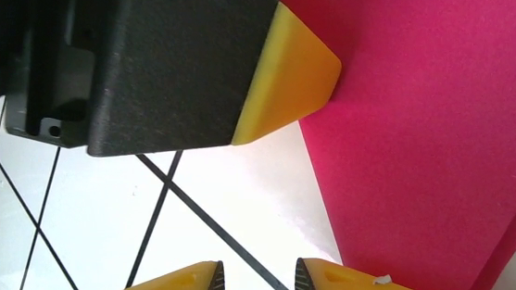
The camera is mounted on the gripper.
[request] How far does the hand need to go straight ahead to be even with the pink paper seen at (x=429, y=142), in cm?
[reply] 2.0 centimeters.
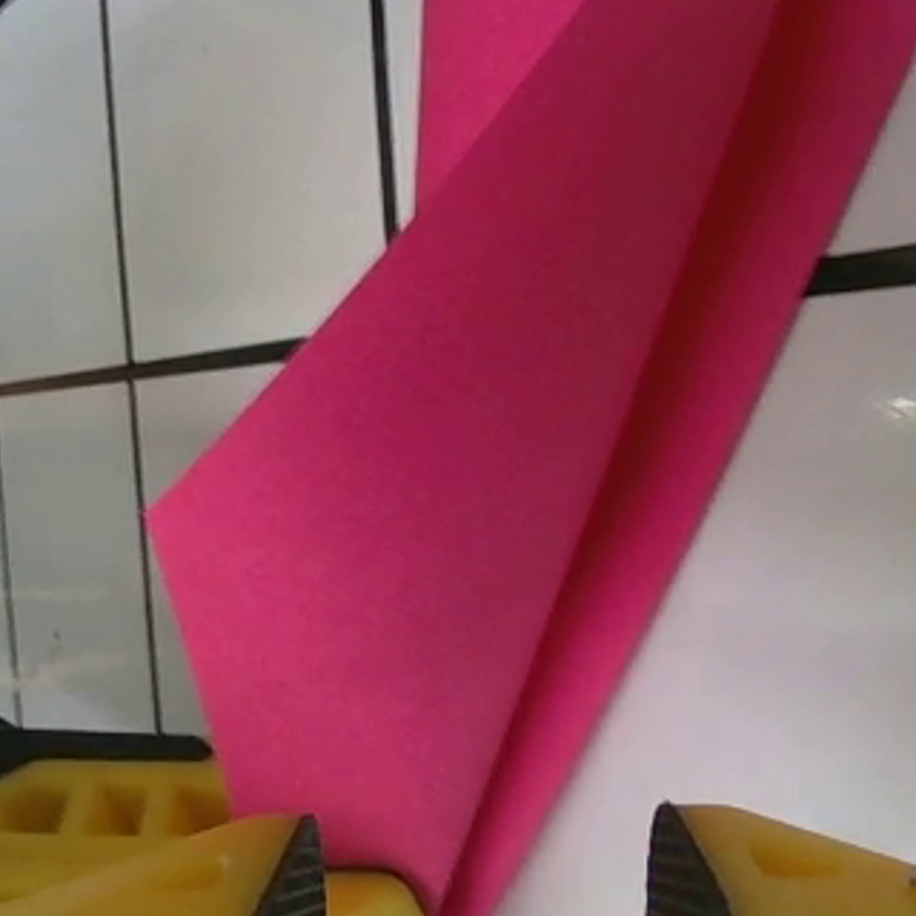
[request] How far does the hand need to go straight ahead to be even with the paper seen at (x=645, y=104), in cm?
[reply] 4.5 centimeters.
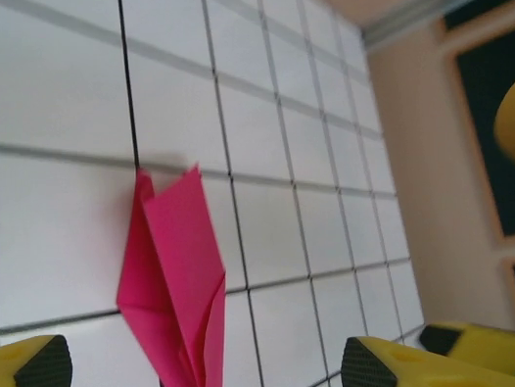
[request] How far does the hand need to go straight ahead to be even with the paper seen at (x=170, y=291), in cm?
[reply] 12.3 centimeters.
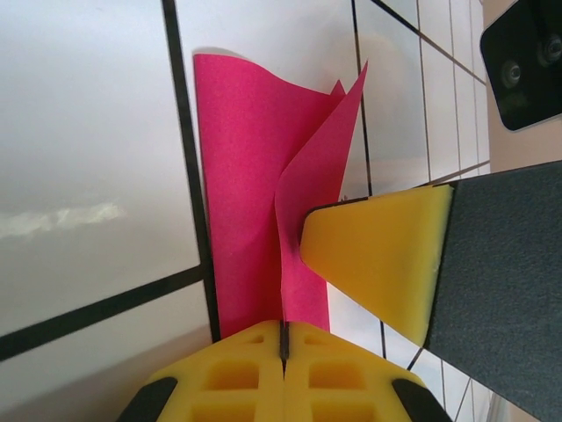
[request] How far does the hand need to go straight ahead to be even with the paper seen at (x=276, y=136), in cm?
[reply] 3.5 centimeters.
